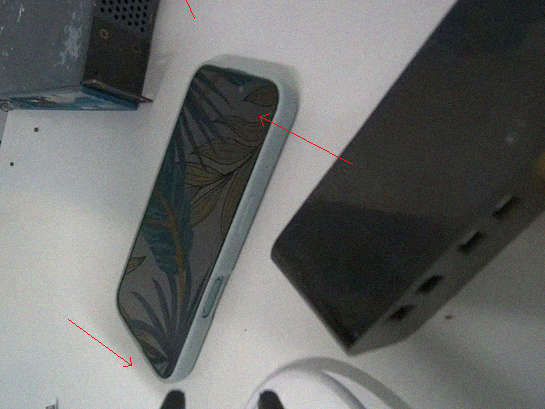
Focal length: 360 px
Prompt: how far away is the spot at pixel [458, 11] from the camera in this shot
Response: It's roughly 3.2 inches from the lens.

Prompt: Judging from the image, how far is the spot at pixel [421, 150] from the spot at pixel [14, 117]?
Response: approx 21.6 inches

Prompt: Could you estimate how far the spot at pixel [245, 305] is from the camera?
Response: That's 6.5 inches.

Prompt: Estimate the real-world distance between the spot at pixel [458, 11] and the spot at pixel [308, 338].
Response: Just about 4.3 inches.

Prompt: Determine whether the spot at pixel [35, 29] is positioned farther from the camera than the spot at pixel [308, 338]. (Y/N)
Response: Y.

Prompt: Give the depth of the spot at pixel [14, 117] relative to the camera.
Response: Somewhere near 17.9 inches.

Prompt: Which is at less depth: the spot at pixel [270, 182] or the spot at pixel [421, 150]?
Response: The spot at pixel [421, 150] is closer to the camera.

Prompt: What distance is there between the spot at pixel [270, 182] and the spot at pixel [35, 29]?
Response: Around 10.9 inches, point to point.

